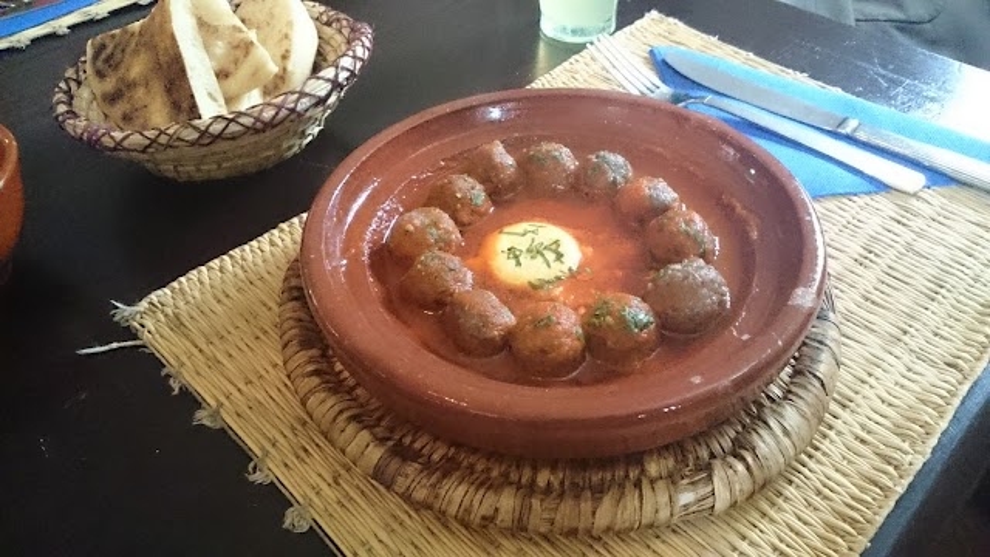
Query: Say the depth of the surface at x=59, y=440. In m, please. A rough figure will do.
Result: 0.61 m
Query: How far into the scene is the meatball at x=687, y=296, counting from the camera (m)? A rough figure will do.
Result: 0.58 m
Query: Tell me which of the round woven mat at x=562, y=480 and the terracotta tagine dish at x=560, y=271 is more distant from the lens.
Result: the terracotta tagine dish
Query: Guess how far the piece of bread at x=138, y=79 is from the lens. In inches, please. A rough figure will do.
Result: 29 in
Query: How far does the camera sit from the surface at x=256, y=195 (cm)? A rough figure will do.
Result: 75 cm
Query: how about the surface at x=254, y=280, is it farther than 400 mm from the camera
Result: yes
